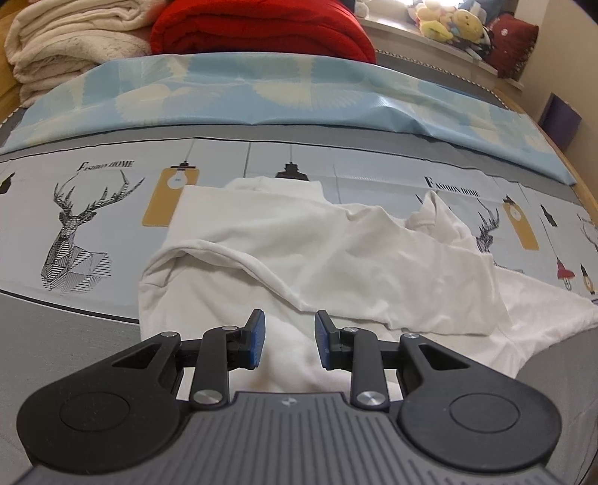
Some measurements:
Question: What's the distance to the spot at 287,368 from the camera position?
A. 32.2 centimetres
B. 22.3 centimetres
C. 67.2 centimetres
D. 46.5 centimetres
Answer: B.

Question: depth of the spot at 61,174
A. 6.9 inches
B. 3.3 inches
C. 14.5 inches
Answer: C.

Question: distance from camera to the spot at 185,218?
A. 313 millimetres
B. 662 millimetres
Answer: A.

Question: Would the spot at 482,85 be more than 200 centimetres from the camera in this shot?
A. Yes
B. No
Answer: B.

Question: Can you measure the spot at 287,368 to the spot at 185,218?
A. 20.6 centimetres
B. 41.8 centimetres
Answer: A.

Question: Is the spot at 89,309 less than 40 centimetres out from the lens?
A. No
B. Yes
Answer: B.

